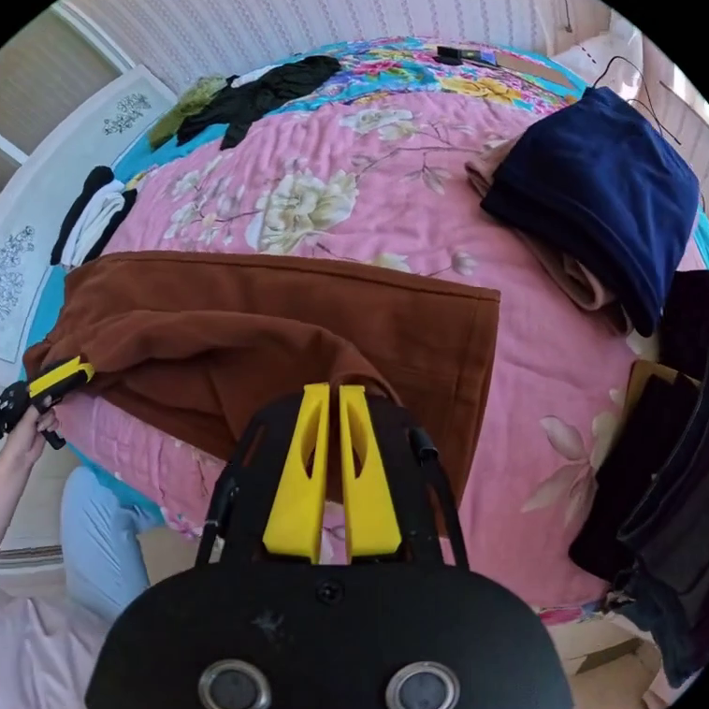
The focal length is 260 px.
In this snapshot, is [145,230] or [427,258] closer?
[427,258]

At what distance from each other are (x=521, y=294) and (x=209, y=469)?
359 millimetres

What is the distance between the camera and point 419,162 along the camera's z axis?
299 mm

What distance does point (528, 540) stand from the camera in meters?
0.158

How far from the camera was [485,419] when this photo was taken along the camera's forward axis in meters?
0.195

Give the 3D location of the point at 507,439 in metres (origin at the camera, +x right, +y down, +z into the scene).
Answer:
(0.126, 0.065, 0.186)

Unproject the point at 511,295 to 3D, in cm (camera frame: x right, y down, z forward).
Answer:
(14.7, -5.9, 22.1)

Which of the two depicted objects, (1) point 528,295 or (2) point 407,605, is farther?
(1) point 528,295

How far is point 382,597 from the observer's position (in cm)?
3.8

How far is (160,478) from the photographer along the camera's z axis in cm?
24.1

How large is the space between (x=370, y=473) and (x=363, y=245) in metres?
0.249

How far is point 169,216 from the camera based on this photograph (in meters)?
0.415

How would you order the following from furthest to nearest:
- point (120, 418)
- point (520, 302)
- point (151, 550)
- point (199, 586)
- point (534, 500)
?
point (151, 550) > point (120, 418) > point (520, 302) > point (534, 500) > point (199, 586)

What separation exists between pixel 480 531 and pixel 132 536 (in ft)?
2.049

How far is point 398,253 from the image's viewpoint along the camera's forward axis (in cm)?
25.9

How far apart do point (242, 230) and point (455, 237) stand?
0.946 ft

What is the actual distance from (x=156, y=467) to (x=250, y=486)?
29.7cm

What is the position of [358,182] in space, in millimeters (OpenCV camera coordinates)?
(9, -230, 314)

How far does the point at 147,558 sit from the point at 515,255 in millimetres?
829

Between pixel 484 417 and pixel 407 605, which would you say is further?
pixel 484 417

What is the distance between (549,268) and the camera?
22.1cm

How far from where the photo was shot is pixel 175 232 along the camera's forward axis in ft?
1.279

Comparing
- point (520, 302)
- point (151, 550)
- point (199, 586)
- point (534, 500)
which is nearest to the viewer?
point (199, 586)
